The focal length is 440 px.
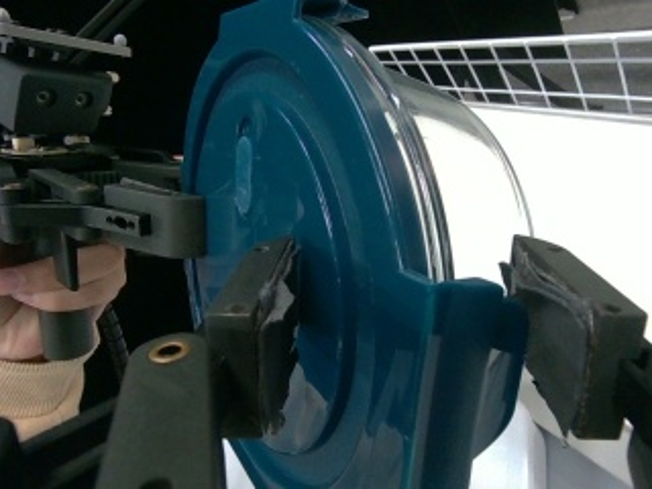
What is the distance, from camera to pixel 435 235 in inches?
2.96

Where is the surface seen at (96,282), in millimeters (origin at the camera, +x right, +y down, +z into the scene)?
(-123, 20, 250)

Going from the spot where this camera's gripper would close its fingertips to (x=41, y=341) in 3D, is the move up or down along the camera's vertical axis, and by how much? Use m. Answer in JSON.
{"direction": "down", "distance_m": 0.048}

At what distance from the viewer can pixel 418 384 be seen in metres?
0.07

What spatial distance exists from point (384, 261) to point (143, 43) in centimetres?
110.7

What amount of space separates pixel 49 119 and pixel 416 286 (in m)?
0.23

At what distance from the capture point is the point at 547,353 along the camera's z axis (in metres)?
0.08

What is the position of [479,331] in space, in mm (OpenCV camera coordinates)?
(25, 14, 70)

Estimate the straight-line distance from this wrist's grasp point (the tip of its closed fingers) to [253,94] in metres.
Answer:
0.06

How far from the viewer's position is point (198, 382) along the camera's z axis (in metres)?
0.06

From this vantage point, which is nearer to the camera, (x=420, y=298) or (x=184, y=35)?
(x=420, y=298)

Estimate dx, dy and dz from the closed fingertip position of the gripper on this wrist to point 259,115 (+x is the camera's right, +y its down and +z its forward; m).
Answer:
(-0.037, -0.041, 0.011)

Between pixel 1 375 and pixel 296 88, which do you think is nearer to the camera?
pixel 296 88

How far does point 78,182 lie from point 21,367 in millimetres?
163

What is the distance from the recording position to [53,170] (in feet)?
0.73

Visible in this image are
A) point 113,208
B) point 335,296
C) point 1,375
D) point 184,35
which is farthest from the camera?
point 184,35

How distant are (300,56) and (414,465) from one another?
0.270ft

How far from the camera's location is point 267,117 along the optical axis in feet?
0.38

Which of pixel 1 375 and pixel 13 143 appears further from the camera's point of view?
pixel 1 375

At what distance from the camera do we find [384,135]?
3.08 inches

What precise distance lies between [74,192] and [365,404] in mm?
144

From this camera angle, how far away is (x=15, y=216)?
166 millimetres

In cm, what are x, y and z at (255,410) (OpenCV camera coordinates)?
(-1.0, 2.5, 6.8)

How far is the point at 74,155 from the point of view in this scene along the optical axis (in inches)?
9.05

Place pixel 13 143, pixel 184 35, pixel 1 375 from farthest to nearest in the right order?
pixel 184 35 > pixel 1 375 > pixel 13 143

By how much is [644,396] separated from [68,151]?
25.4 cm

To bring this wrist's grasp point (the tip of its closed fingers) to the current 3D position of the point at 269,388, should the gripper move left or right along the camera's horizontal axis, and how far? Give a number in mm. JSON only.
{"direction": "left", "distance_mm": 28}
